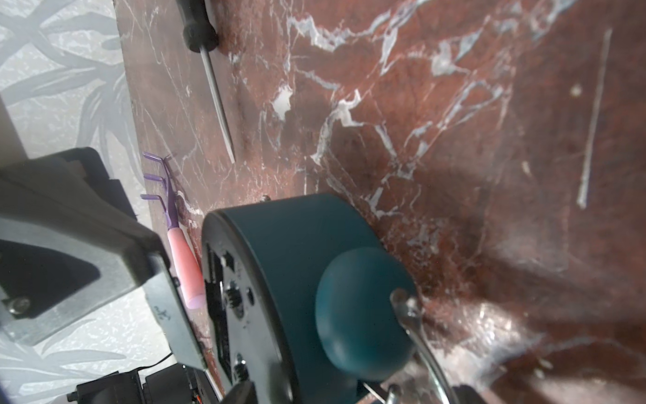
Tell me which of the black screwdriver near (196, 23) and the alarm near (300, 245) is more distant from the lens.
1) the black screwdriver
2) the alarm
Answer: 1
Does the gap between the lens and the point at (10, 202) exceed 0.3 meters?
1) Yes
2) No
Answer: 2
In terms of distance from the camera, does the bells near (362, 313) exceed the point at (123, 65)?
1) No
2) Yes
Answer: 1
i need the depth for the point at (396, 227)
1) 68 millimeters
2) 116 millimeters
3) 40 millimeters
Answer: 2
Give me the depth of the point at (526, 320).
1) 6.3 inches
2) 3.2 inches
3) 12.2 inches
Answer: 2
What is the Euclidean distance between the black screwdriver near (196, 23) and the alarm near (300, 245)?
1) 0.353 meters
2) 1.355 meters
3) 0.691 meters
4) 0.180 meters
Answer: 4
